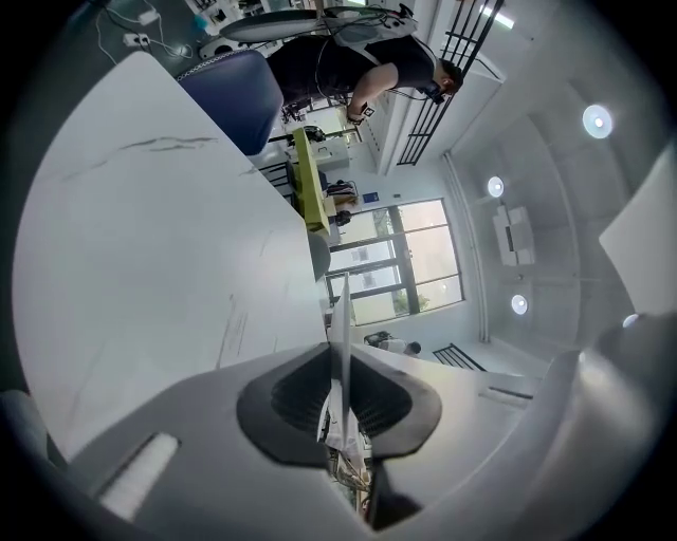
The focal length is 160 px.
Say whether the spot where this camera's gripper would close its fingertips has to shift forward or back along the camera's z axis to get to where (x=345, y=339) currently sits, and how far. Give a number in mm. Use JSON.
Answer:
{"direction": "back", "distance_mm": 22}

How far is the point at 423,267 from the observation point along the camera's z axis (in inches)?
170.86

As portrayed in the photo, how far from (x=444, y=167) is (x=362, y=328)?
548.3cm

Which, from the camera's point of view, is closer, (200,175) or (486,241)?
(200,175)

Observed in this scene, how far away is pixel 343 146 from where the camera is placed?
3812mm

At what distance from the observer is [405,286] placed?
14.384 feet

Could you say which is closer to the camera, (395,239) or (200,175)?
(200,175)

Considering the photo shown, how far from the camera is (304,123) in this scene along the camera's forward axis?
3.993 m

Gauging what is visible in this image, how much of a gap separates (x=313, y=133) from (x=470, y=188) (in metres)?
4.898

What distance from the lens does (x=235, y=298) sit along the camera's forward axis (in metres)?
0.194

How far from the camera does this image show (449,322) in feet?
13.432

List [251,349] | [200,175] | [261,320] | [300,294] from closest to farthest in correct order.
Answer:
1. [200,175]
2. [251,349]
3. [261,320]
4. [300,294]

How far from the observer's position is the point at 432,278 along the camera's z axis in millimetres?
4314

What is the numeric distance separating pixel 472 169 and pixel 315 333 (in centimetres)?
623.8

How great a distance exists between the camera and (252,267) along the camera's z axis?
0.247 meters

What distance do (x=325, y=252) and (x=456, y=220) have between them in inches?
194.93

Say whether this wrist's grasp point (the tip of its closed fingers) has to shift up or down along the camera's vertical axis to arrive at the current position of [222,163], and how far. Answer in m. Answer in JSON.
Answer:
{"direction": "up", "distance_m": 0.217}

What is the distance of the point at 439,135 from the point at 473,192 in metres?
1.976

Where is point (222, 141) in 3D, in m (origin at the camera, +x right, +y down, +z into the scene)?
(-0.191, -0.209, 0.188)

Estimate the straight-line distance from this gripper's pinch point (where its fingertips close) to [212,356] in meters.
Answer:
0.150

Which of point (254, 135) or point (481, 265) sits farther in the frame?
point (481, 265)

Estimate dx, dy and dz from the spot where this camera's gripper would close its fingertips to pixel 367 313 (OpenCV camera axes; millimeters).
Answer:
(831, 1273, 4359)

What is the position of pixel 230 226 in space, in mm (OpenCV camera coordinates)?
(-158, -60, 206)

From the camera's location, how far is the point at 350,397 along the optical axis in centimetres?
8.3

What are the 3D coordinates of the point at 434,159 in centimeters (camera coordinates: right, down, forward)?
(298.6, -338.6, 400.2)

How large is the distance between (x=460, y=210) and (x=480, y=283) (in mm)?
2205

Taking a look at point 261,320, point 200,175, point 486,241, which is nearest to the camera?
point 200,175
